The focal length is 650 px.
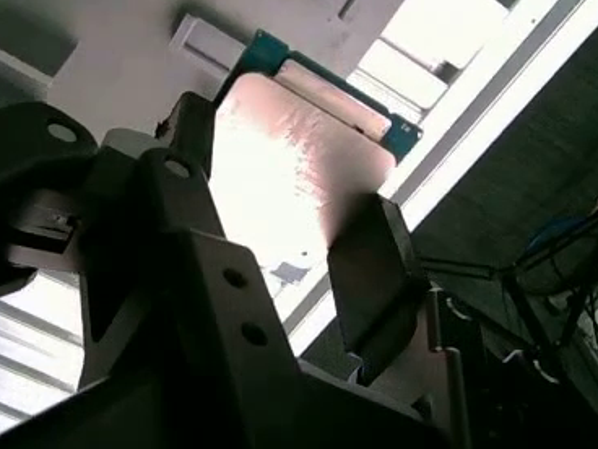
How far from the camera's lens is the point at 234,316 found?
82mm

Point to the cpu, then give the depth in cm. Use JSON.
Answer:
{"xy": [296, 165], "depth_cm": 15.0}

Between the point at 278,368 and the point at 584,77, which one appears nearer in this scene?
the point at 278,368

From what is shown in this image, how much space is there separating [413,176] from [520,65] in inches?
2.73

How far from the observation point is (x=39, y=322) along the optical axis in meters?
0.361

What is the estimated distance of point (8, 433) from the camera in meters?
0.064

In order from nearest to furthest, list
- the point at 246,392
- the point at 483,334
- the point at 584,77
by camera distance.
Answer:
the point at 246,392 < the point at 483,334 < the point at 584,77

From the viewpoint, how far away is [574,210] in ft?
4.425

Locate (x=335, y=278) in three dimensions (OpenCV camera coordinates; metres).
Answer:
(0.009, 0.013, 0.159)

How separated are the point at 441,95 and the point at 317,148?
0.555 ft

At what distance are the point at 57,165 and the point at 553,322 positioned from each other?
1165mm

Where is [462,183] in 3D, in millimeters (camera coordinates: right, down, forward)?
(317, -81, 1292)

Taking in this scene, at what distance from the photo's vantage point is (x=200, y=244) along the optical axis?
9.1 centimetres

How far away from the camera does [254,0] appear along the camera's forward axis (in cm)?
26.4

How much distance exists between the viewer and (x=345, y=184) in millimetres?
155

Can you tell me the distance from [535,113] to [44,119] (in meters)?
1.227

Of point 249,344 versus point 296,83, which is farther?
point 296,83

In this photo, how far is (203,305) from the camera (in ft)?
0.267
